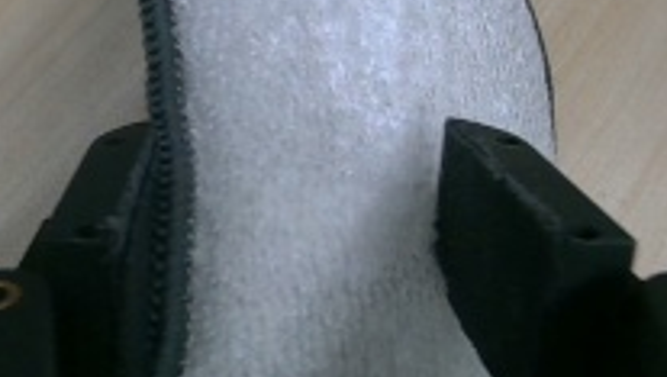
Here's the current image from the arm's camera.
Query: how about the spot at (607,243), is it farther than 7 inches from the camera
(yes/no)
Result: no
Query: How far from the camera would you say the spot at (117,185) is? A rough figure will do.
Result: I'd say 8 centimeters.
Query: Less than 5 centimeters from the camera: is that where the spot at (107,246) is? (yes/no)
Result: no
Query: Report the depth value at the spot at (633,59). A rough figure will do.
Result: I'd estimate 17 centimeters.
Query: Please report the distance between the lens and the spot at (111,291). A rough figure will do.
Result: The camera is 7 centimeters from the spot at (111,291).
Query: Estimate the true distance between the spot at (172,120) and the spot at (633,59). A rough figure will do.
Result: It comes to 12 centimeters.
